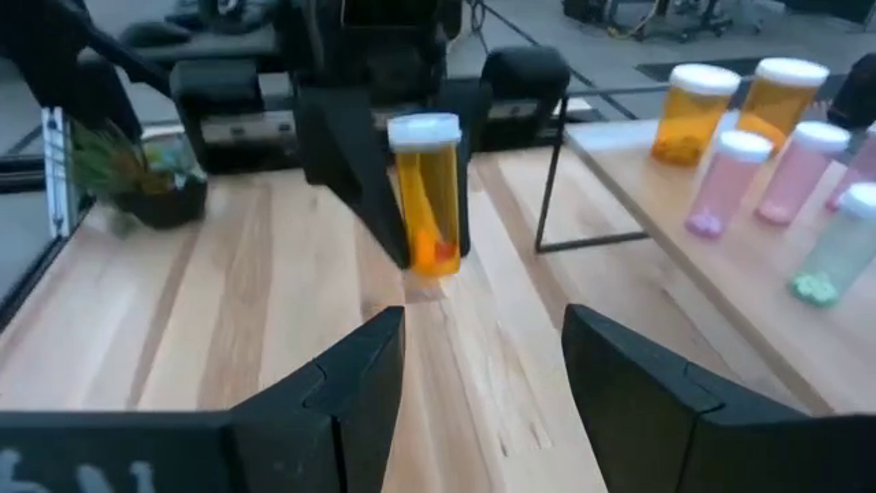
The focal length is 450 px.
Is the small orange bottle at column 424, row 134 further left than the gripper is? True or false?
True
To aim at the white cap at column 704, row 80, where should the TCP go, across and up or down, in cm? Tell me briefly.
17.4 cm to the right and 5.8 cm up, then it's aligned.
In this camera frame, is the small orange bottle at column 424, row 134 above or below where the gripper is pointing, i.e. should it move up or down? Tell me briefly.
Up from the camera's view.
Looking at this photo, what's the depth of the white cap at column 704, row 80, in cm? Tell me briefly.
31.4 cm, roughly.
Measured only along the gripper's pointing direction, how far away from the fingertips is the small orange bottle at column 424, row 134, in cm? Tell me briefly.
That'd be 6.1 cm.
